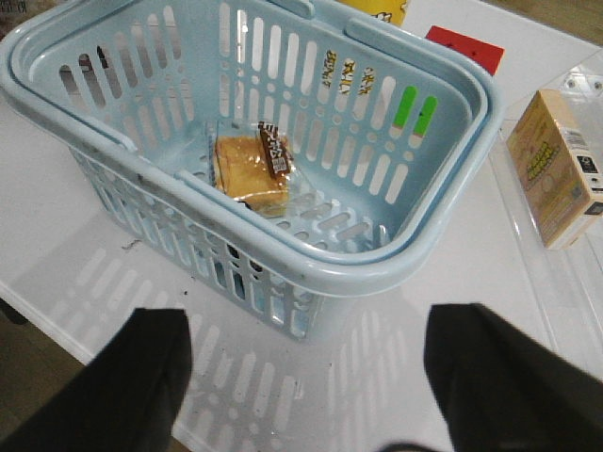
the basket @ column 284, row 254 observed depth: 0.236 meters
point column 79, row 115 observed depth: 0.287 meters
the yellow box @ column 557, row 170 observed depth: 0.466 meters
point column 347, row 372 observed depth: 0.395 meters
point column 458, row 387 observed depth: 0.093 meters
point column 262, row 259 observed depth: 0.246 meters
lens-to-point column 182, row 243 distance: 0.405 meters
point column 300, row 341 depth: 0.394 meters
